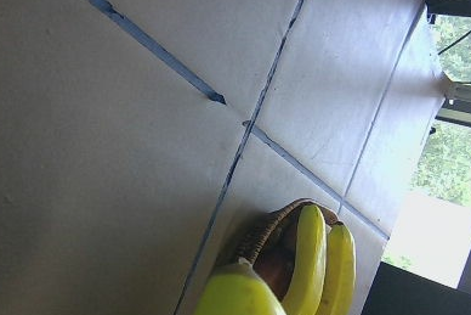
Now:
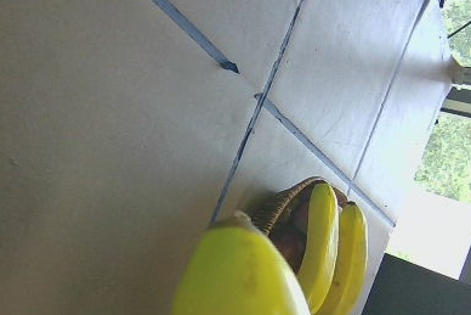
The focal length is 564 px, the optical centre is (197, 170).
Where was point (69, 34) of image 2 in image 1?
[60, 79]
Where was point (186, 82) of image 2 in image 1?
[174, 115]
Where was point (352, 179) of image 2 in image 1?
[343, 196]
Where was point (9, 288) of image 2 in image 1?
out of view
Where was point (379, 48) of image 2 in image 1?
[367, 69]
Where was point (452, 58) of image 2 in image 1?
[443, 74]
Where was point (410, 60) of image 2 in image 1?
[400, 78]
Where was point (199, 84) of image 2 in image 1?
[187, 116]
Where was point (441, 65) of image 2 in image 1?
[432, 81]
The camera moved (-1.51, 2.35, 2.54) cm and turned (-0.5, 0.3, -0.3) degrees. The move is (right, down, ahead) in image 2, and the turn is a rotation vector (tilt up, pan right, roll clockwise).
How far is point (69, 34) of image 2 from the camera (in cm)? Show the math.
Same point in image 1: (60, 79)
Lens distortion: small
Corrected for the turn = (60, 79) rotated by (0.5, -0.3, 0.3) degrees = (57, 73)
Disparity in y = 73 − 34 = 39 px
Pixels from centre = 73 − 170 = -97 px
Depth = (focal length × move down − pixels from centre × move ahead) / disparity = (564 × 2.35 − (-97) × 2.54) / 39 = (1325.4 − (-246.38)) / 39 = 1571.78 / 39 = 40.3 cm
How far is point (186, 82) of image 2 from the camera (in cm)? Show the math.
Same point in image 1: (174, 115)
Lens distortion: small
Corrected for the turn = (174, 115) rotated by (0.5, -0.3, 0.3) degrees = (171, 110)
Disparity in y = 110 − 82 = 28 px
Pixels from centre = 110 − 170 = -60 px
Depth = (focal length × move down − pixels from centre × move ahead) / disparity = (564 × 2.35 − (-60) × 2.54) / 28 = (1325.4 − (-152.4)) / 28 = 1477.8 / 28 = 52.8 cm
